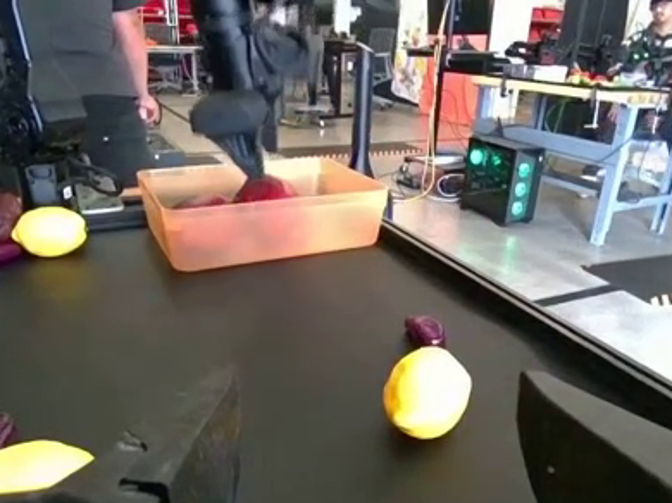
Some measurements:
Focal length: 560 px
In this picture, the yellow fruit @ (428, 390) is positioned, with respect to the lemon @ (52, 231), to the right.
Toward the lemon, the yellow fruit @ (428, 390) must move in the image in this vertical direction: up.
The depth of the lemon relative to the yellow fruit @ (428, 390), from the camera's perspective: farther.
